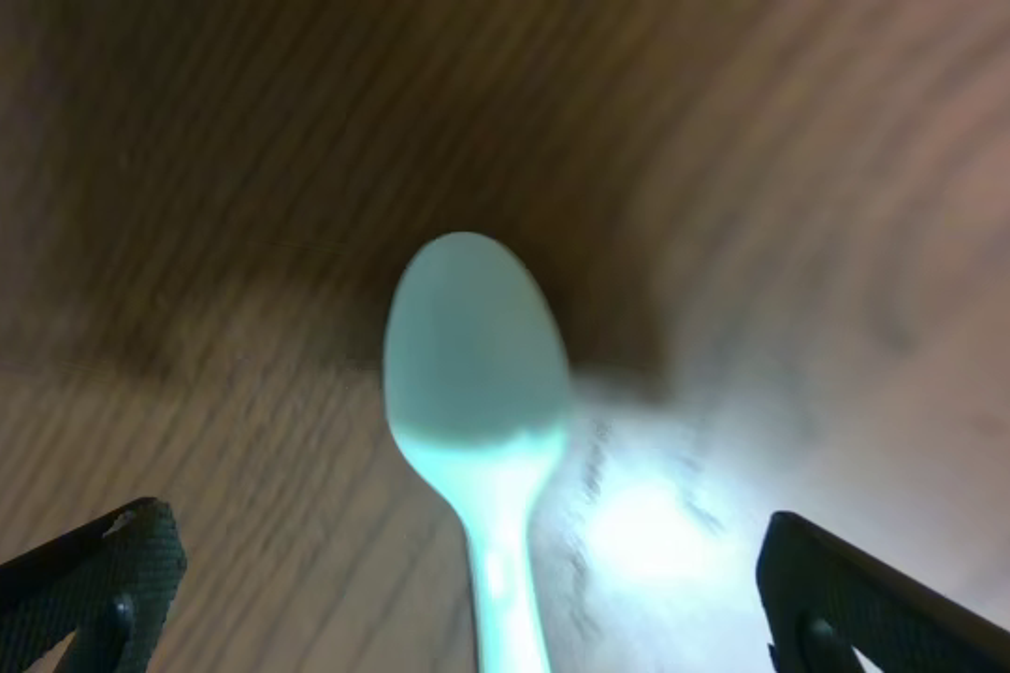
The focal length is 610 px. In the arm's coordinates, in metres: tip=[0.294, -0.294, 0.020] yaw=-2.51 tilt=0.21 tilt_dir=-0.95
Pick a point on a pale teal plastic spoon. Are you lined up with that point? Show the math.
Pale teal plastic spoon: pixel (476, 372)
Going straight down, the gripper lands at: (459, 490)
Gap right in the image ≈ 0.003 m
Gap up in the image ≈ 0.024 m
Image right, in the arm's axes = (cos(yaw), sin(yaw)) = (cos(-2.51), sin(-2.51)) = (-0.807, -0.590)
Image up, in the arm's axes = (-sin(yaw), cos(yaw)) = (0.590, -0.807)
Move = gap right × image right + gap up × image up = 0.003 × (-0.807, -0.590) + 0.024 × (0.590, -0.807) = (0.012, -0.021) m
New position = tip + move = (0.294, -0.294) + (0.012, -0.021) = (0.306, -0.315) m
Distance to move = √(0.012² + (-0.021)²) = 0.024 m
Lined up (within 0.02 m)? 0.024 ≥ 0.02, so no
